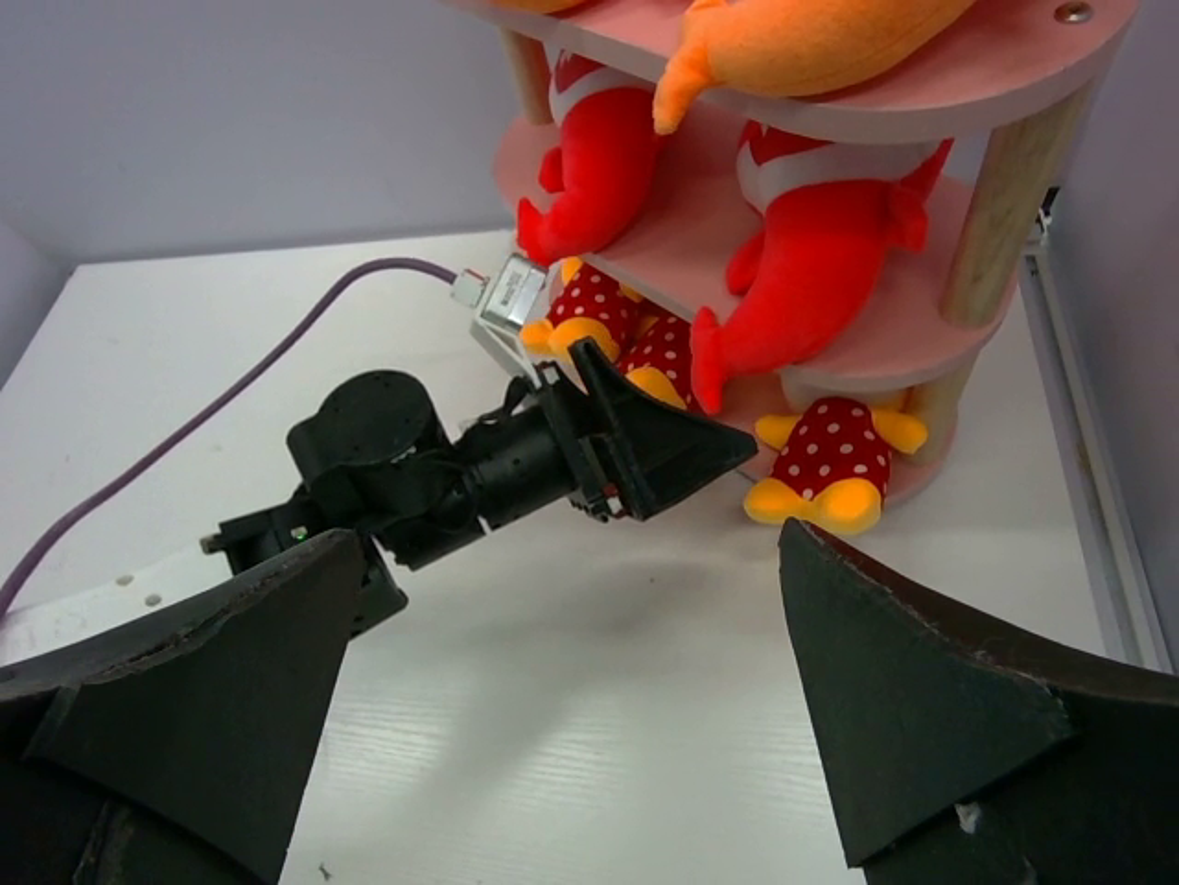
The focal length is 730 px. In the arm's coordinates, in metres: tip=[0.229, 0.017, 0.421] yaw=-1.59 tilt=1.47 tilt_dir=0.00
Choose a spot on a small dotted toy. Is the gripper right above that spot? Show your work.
Small dotted toy: pixel (833, 469)
Where the gripper would land: (713, 813)
Gap right in the picture ≈ 0.105 m
Gap up in the picture ≈ 0.189 m
Picture right, in the arm's axes = (cos(yaw), sin(yaw)) = (cos(-1.59), sin(-1.59)) = (-0.019, -1.000)
Picture up, in the arm's axes = (-sin(yaw), cos(yaw)) = (1.000, -0.019)
Move = gap right * picture right + gap up * picture up = 0.105 * (-0.019, -1.000) + 0.189 * (1.000, -0.019) = (0.187, -0.109) m
Target = tip + move = (0.229, 0.017) + (0.187, -0.109) = (0.416, -0.092) m
Length of the move = sqrt(0.187^2 + (-0.109)^2) = 0.216 m
Lined up (within 0.02 m)? 0.216 >= 0.02, so no
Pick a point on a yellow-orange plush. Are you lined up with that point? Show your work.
Yellow-orange plush: pixel (759, 47)
Where the gripper would land: (713, 813)
Gap right in the picture ≈ 0.064 m
Gap up in the picture ≈ 0.186 m
Picture right, in the arm's axes = (cos(yaw), sin(yaw)) = (cos(-1.59), sin(-1.59)) = (-0.019, -1.000)
Picture up, in the arm's axes = (-sin(yaw), cos(yaw)) = (1.000, -0.019)
Move = gap right * picture right + gap up * picture up = 0.064 * (-0.019, -1.000) + 0.186 * (1.000, -0.019) = (0.185, -0.068) m
Target = tip + move = (0.229, 0.017) + (0.185, -0.068) = (0.414, -0.051) m
Length of the move = sqrt(0.185^2 + (-0.068)^2) = 0.197 m
Lined up (within 0.02 m)? 0.197 >= 0.02, so no
